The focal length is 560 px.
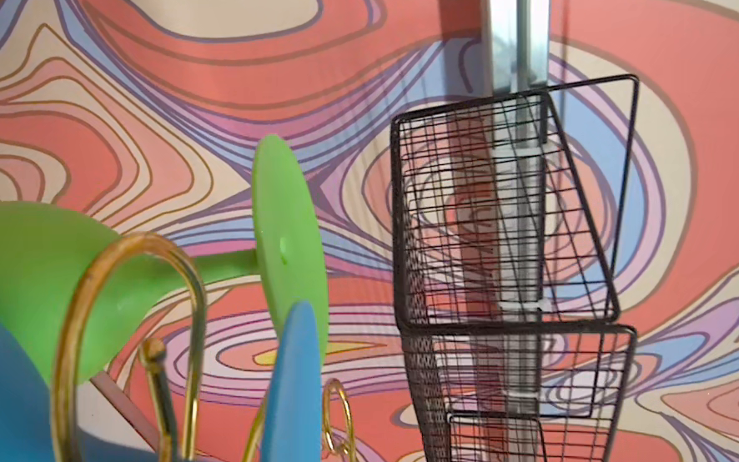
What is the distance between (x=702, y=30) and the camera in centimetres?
38.9

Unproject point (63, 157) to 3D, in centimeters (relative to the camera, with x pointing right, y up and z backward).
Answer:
(-25.3, 5.7, -41.8)

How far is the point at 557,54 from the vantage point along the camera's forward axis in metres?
0.39

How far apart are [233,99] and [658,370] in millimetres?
499

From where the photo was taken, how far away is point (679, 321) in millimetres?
592

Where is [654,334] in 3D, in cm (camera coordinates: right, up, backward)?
(25.4, -8.9, -60.4)

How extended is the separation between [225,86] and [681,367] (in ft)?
1.71

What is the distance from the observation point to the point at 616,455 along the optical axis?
76.1 centimetres

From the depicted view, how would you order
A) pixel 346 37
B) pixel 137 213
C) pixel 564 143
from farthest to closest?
pixel 137 213, pixel 564 143, pixel 346 37

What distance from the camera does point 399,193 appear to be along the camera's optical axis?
315 millimetres

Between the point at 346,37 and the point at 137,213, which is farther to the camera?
the point at 137,213

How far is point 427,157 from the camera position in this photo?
17.54 inches

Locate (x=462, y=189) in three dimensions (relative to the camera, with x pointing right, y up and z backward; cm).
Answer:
(6.6, 3.1, -46.9)

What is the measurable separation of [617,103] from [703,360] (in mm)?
324

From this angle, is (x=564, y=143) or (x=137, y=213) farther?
(x=137, y=213)

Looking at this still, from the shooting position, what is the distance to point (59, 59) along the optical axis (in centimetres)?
36.0

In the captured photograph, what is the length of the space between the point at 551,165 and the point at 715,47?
111 mm

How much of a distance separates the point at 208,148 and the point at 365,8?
15.8 centimetres

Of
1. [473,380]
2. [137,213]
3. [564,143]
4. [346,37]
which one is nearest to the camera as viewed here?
[346,37]

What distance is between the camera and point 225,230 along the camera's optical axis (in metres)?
0.49

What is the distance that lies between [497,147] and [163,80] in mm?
230

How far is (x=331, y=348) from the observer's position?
0.62m
